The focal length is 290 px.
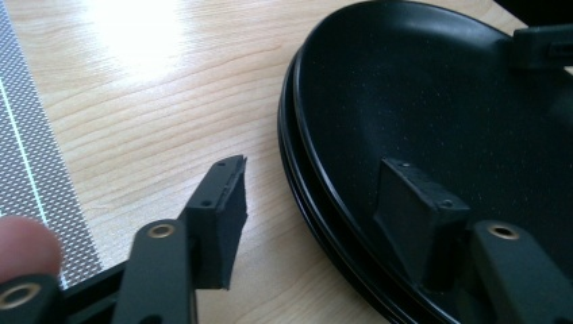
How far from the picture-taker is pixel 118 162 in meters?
0.140

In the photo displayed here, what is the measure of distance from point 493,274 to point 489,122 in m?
0.169

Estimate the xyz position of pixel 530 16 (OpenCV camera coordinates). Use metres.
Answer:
(0.320, -0.191, 0.383)

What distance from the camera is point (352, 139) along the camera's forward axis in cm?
15.3

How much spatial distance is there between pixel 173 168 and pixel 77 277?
59 mm

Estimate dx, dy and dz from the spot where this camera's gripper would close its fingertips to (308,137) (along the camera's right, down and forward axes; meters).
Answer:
(-0.001, -0.018, 0.007)

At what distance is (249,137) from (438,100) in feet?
0.405

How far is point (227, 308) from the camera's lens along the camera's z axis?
0.119 m

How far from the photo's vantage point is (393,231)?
0.088m

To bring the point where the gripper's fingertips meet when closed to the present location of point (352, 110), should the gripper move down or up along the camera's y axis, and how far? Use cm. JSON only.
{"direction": "up", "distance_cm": 3.7}

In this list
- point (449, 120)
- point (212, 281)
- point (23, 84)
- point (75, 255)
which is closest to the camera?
point (212, 281)

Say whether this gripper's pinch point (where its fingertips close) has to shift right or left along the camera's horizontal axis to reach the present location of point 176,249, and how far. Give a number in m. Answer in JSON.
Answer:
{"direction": "left", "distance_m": 0.032}

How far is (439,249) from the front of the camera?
71 millimetres

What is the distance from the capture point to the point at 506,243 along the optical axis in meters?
0.061

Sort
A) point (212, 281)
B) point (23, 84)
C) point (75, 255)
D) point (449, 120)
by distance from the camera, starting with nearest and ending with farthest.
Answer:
point (212, 281) → point (75, 255) → point (23, 84) → point (449, 120)

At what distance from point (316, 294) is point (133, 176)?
10.1cm

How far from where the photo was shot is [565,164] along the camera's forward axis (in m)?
0.178

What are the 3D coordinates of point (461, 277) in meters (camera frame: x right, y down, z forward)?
(0.041, 0.027, 0.068)

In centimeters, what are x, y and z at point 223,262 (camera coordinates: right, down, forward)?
(-1.6, 2.5, 7.3)

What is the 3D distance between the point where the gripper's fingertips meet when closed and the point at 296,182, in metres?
0.011

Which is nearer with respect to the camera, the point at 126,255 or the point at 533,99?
the point at 126,255

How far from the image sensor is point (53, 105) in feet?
0.483

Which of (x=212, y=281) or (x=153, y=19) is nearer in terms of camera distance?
(x=212, y=281)

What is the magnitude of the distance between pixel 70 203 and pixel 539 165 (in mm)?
252

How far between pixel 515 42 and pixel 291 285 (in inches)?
8.40

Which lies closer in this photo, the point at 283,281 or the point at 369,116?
the point at 283,281

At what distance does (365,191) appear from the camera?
0.130 metres
